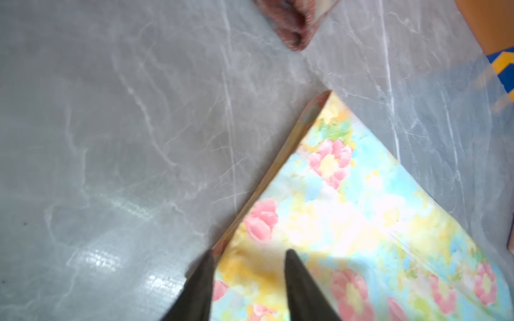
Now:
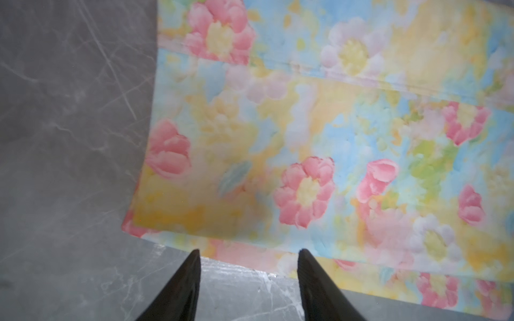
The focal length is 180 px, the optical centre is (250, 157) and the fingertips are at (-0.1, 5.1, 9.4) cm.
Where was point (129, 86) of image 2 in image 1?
[241, 190]
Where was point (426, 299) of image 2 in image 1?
out of view
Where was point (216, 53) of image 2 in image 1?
[322, 172]
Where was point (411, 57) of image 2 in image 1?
[416, 233]
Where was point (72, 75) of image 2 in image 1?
[202, 169]
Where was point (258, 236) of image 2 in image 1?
out of view
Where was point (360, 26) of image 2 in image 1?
[402, 202]
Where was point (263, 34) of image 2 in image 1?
[352, 176]
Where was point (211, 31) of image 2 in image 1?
[326, 158]
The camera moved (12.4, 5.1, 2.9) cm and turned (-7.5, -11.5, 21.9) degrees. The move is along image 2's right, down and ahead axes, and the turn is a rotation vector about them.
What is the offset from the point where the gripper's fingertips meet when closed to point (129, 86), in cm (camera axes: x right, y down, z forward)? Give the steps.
In image 1: (241, 190)
Lens distortion: small
With the camera's turn undone = (241, 190) rotated by (7.5, 11.5, -21.9) degrees = (285, 161)
Parallax in x = 285 - 129 = 156 px
Pixels from centre = 285 - 250 = 35 px
Depth = (focal length · move right - pixels from centre · move ahead) / parallax = (180 · 12.4 - 35 · 2.9) / 156 = (2232 - 101.5) / 156 = 2130.5 / 156 = 13.7 cm
Right of the camera ≈ -9.2 cm
Down from the camera ≈ -5.1 cm
Offset = (right, down, depth) - fingertips = (-9.2, -5.1, 13.7) - (-0.1, 5.1, 9.4) = (-9.1, -10.2, 4.3) cm
Between the fingers? no
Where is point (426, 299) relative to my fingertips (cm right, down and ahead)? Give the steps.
In image 1: out of view, so can't triangulate
Depth ≈ 16.2 cm
Right of the camera ≈ 15.9 cm
Down from the camera ≈ 11.9 cm
Offset = (right, down, depth) - fingertips = (15.9, 11.9, 16.2) - (-0.1, 5.1, 9.4) = (16.0, 6.8, 6.8) cm
Between the fingers? no
